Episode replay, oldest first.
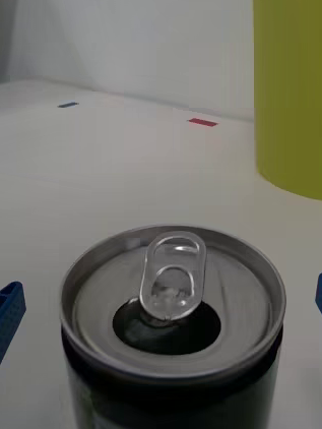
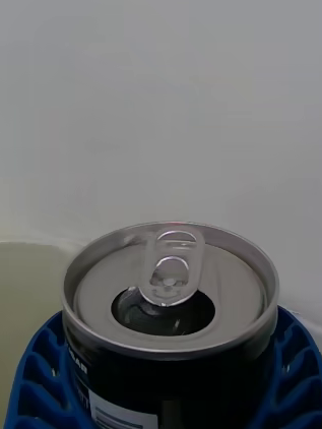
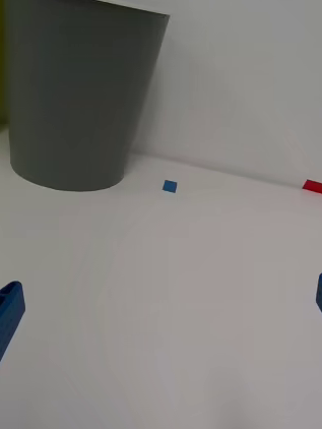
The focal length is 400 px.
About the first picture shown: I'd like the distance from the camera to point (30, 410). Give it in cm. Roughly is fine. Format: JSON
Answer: {"answer_cm": 18}
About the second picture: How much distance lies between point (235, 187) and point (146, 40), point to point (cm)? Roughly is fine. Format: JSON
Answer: {"answer_cm": 11}
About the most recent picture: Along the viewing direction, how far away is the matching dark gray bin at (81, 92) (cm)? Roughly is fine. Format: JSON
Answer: {"answer_cm": 43}
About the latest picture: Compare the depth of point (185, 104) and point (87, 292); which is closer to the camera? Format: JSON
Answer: {"answer": "point (87, 292)"}
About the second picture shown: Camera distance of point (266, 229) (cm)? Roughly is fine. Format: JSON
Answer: {"answer_cm": 28}
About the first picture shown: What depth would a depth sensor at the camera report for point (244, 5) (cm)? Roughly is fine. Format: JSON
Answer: {"answer_cm": 50}
